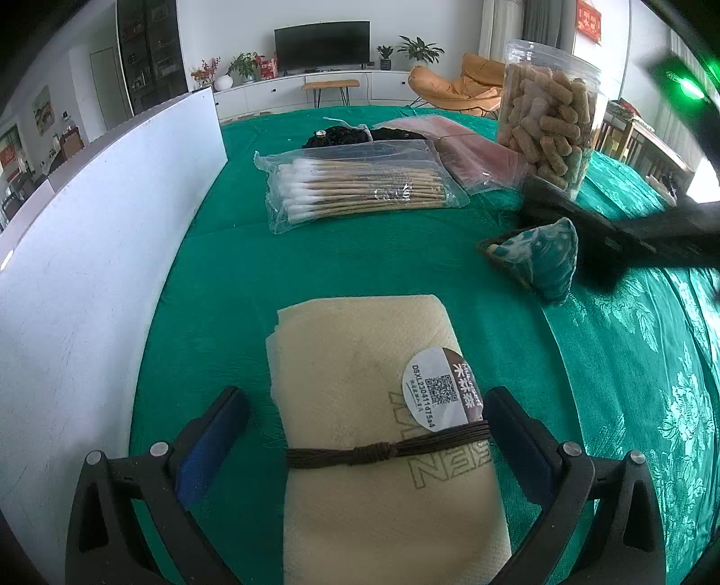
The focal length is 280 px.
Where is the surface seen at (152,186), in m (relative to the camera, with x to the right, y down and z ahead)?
(-0.135, -0.079, 0.126)

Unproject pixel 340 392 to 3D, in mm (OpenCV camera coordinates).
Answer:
(-7, 24, 78)

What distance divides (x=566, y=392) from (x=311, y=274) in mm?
149

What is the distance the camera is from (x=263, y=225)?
0.583 feet

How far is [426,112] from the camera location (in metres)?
0.370

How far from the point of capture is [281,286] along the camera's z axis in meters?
0.144

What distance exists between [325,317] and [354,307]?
0.035 ft

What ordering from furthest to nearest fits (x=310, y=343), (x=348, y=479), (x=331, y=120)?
1. (x=331, y=120)
2. (x=310, y=343)
3. (x=348, y=479)

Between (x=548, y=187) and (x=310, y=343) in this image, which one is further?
(x=548, y=187)

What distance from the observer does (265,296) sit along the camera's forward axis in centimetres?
14.0

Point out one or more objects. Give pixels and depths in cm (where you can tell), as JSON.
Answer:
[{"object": "pink packet", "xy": [477, 158], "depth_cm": 20.7}, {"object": "cream folded cloth", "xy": [360, 360], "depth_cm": 8.3}, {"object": "white board", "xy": [90, 225]}, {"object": "green tablecloth", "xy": [225, 279], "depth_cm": 14.8}, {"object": "white tie", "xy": [365, 130]}]

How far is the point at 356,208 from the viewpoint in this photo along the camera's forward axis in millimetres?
175

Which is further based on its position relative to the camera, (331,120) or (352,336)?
(331,120)

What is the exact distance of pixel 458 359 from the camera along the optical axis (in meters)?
0.087

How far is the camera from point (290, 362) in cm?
8.5

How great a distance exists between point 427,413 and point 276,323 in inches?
3.40

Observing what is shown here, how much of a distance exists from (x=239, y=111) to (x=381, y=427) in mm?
2909

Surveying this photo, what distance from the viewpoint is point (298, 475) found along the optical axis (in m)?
0.066
